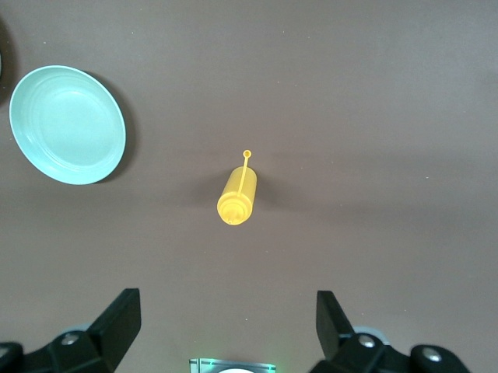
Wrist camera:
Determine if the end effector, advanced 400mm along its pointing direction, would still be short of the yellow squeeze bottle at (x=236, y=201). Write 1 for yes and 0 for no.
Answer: 0
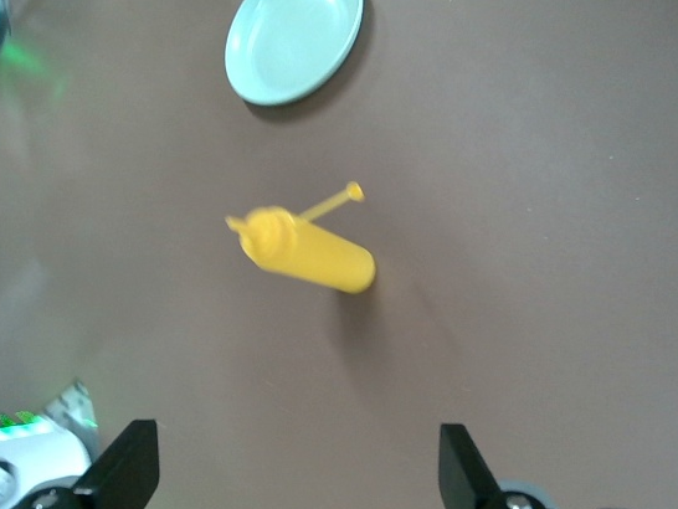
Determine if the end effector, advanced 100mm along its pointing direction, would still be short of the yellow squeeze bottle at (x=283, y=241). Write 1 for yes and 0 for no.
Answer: 1
